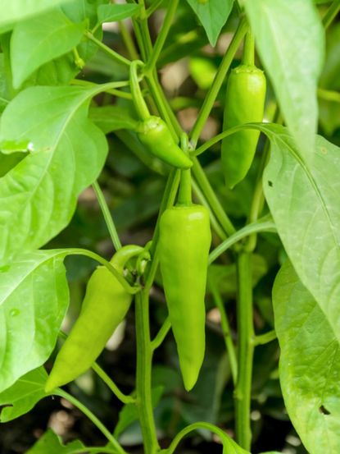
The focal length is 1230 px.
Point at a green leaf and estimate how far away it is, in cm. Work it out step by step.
Position in the image: (42, 42)
Edge pixels: (11, 66), (83, 22)
Size in the image = √((83 − 11)² + (66 − 22)²) = 84 px
Actual size ≈ 4.5 cm
Distance from the camera = focal length × actual size / size in the image = 1230 × 4.5 / 84 = 65.9 cm
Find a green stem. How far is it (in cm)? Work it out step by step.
Position in the image: (244, 350)
Edge pixels: (244, 252), (244, 447)
Size in the image = 447 − 252 = 195 px
Actual size ≈ 13.9 cm
Distance from the camera = focal length × actual size / size in the image = 1230 × 13.9 / 195 = 87.7 cm
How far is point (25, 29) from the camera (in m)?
0.659
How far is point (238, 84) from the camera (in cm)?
76.5
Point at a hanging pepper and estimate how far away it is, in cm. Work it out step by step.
Position in the image: (186, 276)
Edge pixels: (183, 171), (189, 389)
Size in the image = √((189 − 183)² + (389 − 171)²) = 218 px
Actual size ≈ 13.3 cm
Distance from the camera = focal length × actual size / size in the image = 1230 × 13.3 / 218 = 75.0 cm
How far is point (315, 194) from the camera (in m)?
0.717
